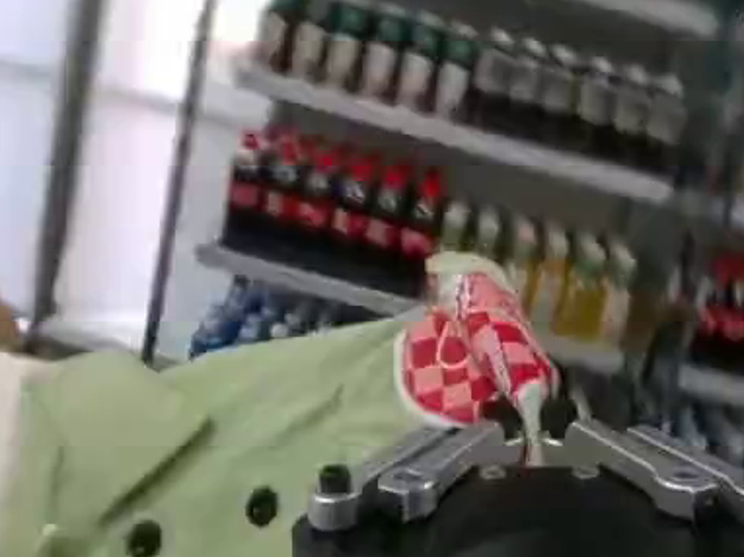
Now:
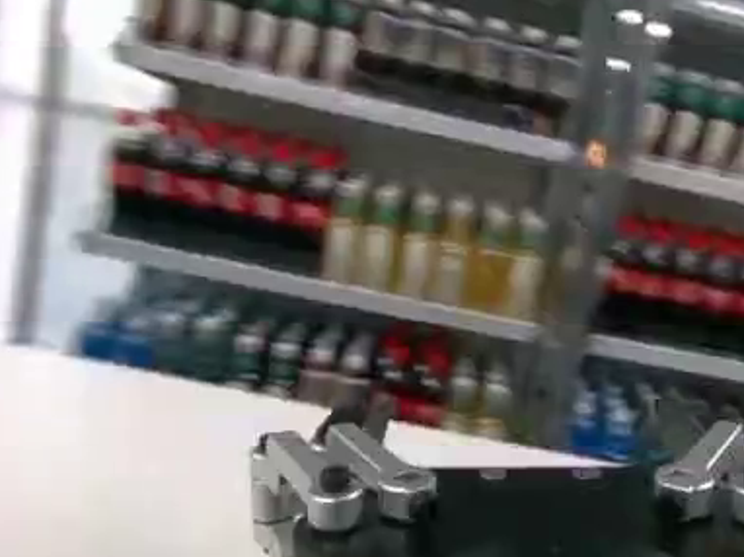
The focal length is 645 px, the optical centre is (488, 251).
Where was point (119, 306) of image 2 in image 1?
[226, 310]
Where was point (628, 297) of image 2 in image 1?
[716, 335]
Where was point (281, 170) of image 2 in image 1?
[391, 196]
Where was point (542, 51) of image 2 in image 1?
[646, 94]
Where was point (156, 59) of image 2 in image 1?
[277, 85]
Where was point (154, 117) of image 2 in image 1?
[269, 138]
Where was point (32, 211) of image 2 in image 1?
[163, 229]
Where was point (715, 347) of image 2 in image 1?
out of view
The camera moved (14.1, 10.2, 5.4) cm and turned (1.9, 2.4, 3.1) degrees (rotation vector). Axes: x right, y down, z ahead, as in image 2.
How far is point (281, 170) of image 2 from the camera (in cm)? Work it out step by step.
Same point in image 1: (391, 196)
Lens distortion: small
Corrected for the turn = (391, 196) rotated by (-1.9, -2.4, -3.1) degrees = (361, 223)
Disparity in x = 361 - 281 = 80 px
Pixels from centre = 361 - 488 = -127 px
Depth = (focal length * move right - pixels from centre * move ahead) / disparity = (645 * 14.1 - (-127) * 5.4) / 80 = (9094.5 - (-685.8)) / 80 = 9780.3 / 80 = 122.3 cm
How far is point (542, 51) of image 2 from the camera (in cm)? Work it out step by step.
Same point in image 1: (646, 94)
Lens distortion: small
Corrected for the turn = (646, 94) rotated by (-1.9, -2.4, -3.1) degrees = (609, 110)
Disparity in x = 609 - 542 = 67 px
Pixels from centre = 609 - 488 = 121 px
Depth = (focal length * move right - pixels from centre * move ahead) / disparity = (645 * 14.1 - 121 * 5.4) / 67 = (9094.5 - 653.4) / 67 = 8441.1 / 67 = 126.0 cm
